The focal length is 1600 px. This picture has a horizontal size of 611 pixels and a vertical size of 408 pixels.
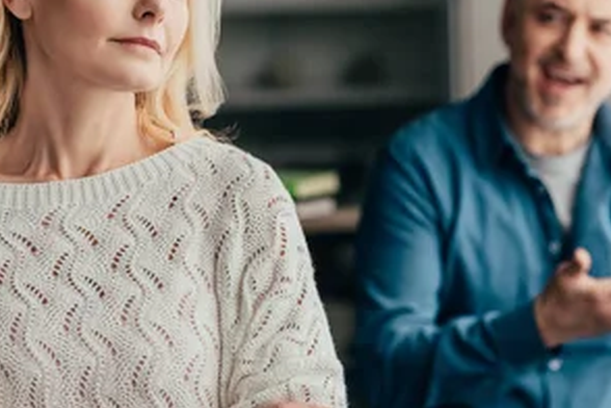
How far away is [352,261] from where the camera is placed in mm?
3442

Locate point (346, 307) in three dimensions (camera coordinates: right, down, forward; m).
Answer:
(0.09, 0.22, 3.50)

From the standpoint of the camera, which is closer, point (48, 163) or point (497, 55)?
point (48, 163)

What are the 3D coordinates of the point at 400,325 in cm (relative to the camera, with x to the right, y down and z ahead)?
(13, 17, 227)

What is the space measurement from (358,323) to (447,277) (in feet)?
0.49

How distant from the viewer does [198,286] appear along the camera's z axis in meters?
1.43

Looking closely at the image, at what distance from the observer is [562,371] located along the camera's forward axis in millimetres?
2364

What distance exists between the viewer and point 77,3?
1.40 metres

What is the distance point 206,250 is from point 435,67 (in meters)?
2.17

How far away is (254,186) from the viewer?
4.78 feet

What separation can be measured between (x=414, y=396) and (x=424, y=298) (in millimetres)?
141

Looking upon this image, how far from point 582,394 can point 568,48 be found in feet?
1.68

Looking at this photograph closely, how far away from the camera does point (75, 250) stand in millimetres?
1434

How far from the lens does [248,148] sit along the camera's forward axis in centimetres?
362

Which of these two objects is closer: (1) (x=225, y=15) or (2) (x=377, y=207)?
(2) (x=377, y=207)

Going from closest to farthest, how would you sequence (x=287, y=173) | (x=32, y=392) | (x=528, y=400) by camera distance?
(x=32, y=392) < (x=528, y=400) < (x=287, y=173)

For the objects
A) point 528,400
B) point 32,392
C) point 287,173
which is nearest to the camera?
point 32,392

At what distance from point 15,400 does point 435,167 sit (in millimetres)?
1098

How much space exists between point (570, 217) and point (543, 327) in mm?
305

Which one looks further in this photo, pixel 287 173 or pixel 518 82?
pixel 287 173

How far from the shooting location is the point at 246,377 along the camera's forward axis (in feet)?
4.64

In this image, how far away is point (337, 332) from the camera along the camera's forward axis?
11.5ft

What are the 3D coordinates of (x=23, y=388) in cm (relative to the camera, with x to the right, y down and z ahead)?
(-24, 16, 141)
